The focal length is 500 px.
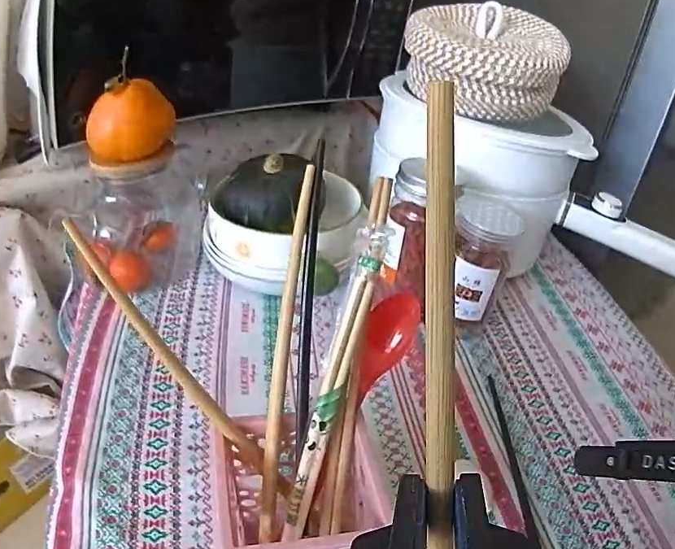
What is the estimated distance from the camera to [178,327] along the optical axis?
1.409 ft

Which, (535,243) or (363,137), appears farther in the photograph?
(363,137)

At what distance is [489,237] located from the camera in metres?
0.395

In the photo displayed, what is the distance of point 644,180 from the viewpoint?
1.921 ft

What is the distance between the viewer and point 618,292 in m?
0.806

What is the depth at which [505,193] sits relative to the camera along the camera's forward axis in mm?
452

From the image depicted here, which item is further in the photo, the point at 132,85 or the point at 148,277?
the point at 148,277

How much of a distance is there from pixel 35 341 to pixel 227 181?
29.0 cm

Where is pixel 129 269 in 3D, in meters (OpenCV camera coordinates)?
(-0.201, -0.011, 0.453)

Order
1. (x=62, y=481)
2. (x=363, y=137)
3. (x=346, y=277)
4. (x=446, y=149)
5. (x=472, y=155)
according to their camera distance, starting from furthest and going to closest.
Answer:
(x=363, y=137) > (x=346, y=277) > (x=472, y=155) > (x=62, y=481) > (x=446, y=149)

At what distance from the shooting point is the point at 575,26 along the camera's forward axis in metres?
0.592

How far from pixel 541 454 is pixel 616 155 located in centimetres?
45.8

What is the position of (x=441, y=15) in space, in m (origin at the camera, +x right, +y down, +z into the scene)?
(0.092, -0.274, 0.463)

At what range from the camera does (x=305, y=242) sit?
24.0 cm

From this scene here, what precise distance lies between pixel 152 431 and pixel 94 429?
1.86 inches

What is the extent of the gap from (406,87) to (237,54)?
0.199m

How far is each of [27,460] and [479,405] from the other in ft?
1.865

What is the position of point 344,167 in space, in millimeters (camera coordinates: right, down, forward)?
(6, -162, 752)

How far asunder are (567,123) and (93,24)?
0.510 metres

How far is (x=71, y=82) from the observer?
424mm

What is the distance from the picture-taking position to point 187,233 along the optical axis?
0.511m

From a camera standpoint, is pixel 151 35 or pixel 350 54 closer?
pixel 151 35

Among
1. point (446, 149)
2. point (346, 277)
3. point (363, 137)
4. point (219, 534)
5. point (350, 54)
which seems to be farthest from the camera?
point (363, 137)
